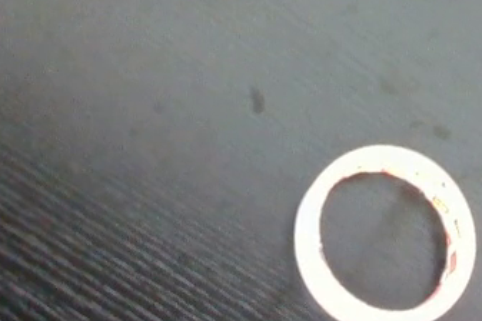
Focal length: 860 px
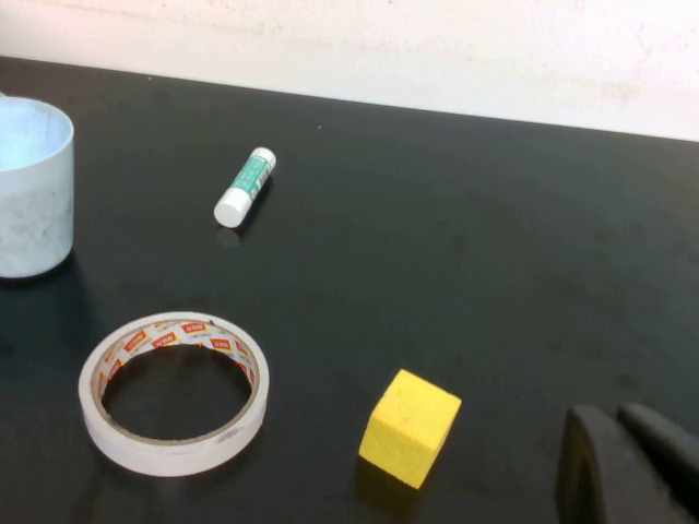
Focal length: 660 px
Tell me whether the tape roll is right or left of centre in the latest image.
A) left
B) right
A
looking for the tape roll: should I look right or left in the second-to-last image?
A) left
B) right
B
